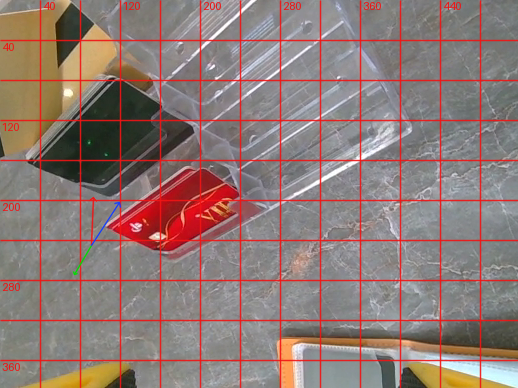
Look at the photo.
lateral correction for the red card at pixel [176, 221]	left
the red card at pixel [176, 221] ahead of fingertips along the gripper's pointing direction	17 cm
